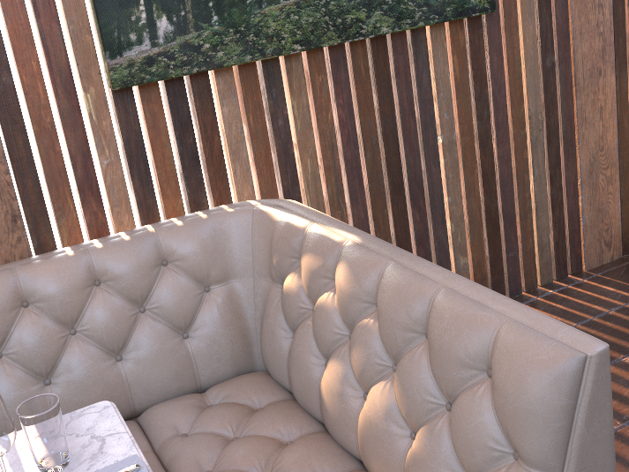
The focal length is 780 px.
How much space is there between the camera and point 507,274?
3.72m

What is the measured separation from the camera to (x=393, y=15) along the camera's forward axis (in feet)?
10.0

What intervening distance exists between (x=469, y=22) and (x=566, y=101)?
677mm

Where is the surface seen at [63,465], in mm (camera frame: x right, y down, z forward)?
(-556, 507, 1738)

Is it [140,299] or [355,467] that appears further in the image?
[140,299]

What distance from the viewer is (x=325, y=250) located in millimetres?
2380

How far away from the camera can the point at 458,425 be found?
5.79ft

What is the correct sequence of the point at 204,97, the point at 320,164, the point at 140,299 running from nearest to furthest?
the point at 140,299 → the point at 204,97 → the point at 320,164

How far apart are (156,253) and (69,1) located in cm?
90

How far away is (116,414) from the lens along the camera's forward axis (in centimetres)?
194

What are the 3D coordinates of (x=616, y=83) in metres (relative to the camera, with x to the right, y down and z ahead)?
(1.45, -0.73, 3.75)

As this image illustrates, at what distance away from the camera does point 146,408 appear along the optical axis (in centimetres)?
270

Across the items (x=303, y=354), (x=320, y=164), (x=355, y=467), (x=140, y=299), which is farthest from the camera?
(x=320, y=164)

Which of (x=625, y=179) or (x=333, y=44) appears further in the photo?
(x=625, y=179)

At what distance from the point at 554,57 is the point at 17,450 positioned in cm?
280

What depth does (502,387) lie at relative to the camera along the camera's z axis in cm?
163

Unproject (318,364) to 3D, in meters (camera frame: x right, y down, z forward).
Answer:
(0.01, 0.40, 2.43)

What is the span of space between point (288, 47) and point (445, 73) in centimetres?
78

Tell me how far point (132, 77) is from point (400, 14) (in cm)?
110

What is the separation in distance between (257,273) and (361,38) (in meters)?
1.01

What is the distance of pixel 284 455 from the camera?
2.30 metres

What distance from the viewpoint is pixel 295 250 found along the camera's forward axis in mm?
2579

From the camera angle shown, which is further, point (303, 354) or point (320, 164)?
point (320, 164)
